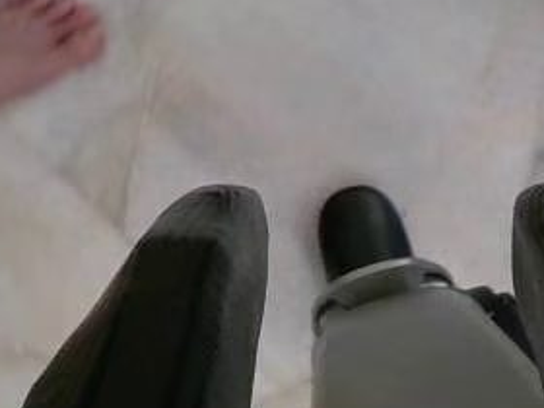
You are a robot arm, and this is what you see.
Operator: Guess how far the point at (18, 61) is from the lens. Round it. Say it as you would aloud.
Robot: sixty-eight centimetres
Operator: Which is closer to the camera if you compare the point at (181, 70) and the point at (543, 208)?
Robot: the point at (543, 208)
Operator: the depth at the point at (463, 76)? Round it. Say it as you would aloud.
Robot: sixty-five centimetres
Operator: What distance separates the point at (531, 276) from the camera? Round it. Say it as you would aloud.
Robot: nine centimetres
